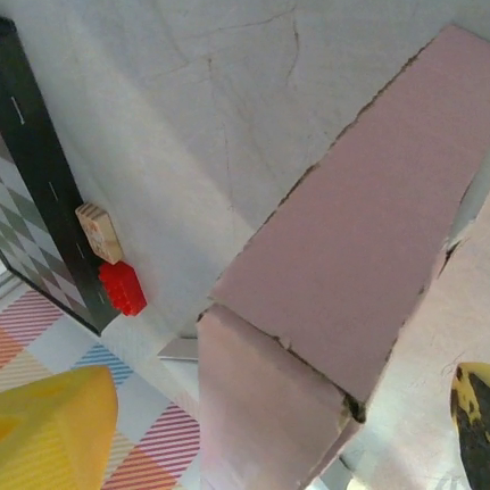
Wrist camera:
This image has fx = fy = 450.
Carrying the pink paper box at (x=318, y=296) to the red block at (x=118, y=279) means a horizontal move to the left in the frame.
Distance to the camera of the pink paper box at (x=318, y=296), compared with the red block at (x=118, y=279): closer.
